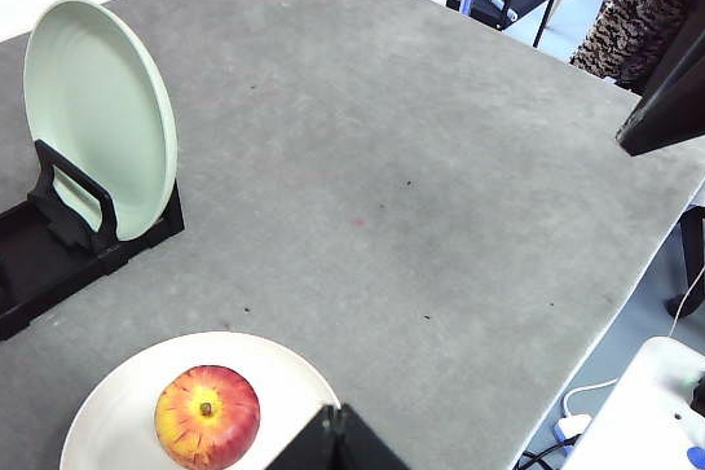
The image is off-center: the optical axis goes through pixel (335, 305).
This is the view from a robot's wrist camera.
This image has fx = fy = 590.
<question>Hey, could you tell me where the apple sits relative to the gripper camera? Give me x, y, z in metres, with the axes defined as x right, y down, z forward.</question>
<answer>(-0.091, 0.080, 0.416)</answer>
